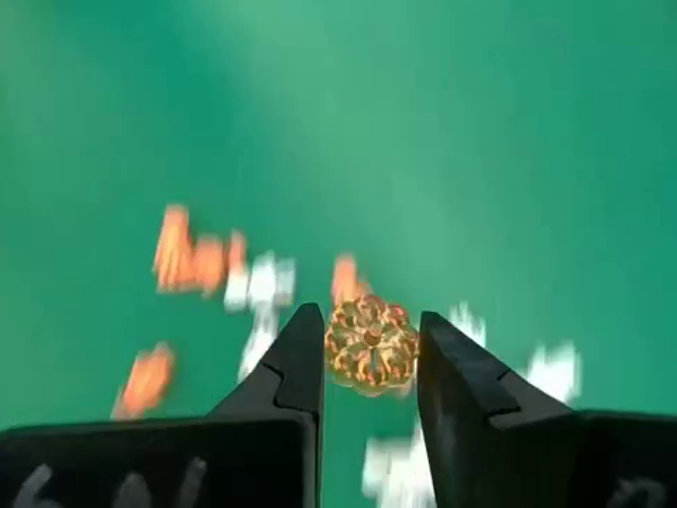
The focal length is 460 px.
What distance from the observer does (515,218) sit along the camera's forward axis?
274mm

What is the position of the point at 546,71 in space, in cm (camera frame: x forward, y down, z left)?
(29.1, -11.6, -13.2)

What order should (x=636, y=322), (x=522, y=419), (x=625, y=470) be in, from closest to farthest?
(x=625, y=470)
(x=522, y=419)
(x=636, y=322)

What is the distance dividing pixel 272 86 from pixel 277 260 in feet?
0.391

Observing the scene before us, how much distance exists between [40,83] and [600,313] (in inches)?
14.37

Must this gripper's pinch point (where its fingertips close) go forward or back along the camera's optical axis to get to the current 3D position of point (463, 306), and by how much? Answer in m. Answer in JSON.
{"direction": "forward", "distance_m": 0.157}

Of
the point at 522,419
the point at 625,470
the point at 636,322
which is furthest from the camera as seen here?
the point at 636,322

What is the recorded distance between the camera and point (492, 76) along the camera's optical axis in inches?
11.64

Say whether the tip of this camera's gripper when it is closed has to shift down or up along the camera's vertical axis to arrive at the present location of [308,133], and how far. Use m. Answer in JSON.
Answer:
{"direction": "up", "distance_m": 0.099}

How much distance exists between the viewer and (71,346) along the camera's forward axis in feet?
0.875

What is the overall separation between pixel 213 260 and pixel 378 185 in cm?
11.4

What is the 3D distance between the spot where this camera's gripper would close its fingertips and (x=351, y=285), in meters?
0.168

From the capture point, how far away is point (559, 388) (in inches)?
9.86

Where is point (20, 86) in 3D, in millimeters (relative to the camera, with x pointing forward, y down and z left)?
(284, -107, 203)

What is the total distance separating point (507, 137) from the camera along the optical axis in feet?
0.937

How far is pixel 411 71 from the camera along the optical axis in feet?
0.998

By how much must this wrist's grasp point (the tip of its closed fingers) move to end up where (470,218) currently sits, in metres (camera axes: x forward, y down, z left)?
(0.168, -0.040, -0.071)

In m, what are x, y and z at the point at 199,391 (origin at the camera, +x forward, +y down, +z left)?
(0.269, 0.082, 0.083)

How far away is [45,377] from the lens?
26.3 cm

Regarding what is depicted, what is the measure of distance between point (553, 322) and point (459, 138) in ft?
0.405

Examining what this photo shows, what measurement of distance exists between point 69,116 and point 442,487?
11.93 inches

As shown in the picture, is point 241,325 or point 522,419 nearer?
point 522,419

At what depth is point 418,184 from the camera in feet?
0.940

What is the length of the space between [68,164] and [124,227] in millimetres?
53

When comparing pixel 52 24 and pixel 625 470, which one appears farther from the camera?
pixel 52 24

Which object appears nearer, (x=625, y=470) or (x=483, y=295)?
(x=625, y=470)

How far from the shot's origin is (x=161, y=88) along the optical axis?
294 mm
